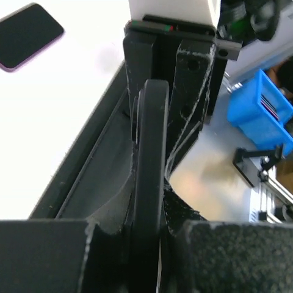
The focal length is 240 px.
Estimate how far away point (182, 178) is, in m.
0.541
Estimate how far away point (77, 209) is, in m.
0.376
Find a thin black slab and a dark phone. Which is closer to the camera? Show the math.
Thin black slab: pixel (151, 134), depth ≈ 8.3 cm
Dark phone: pixel (18, 35), depth ≈ 39.1 cm
Comparison: 8.3 < 39.1
Closer: thin black slab
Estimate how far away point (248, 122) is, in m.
0.708
